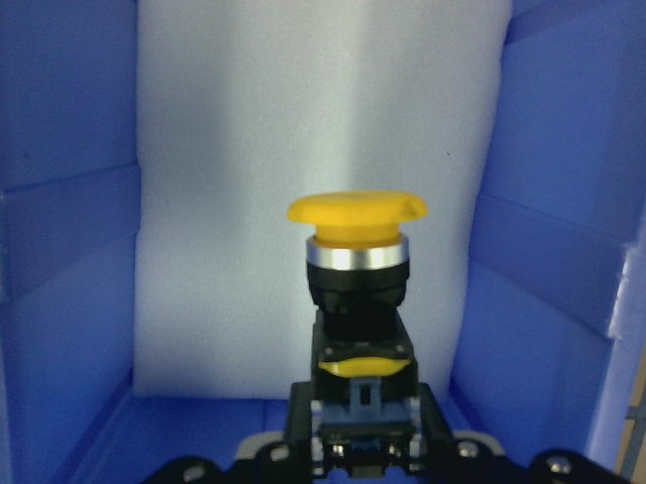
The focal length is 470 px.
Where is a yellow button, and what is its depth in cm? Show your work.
Pixel: (350, 219)
Edge pixels: (300, 222), (421, 217)
Span in pixels = √((421 − 300)² + (222 − 217)²) = 121 px
Physical span ≈ 3.3 cm
Distance from the camera = focal length × physical span / span in pixels = 470 × 3.3 / 121 = 12.8 cm
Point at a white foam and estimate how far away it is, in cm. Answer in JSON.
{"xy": [275, 101], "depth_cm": 22.6}
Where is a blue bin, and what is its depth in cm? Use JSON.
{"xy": [552, 338], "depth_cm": 17.9}
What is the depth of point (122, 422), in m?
0.229
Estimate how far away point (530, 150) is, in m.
0.201
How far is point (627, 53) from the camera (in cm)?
14.8
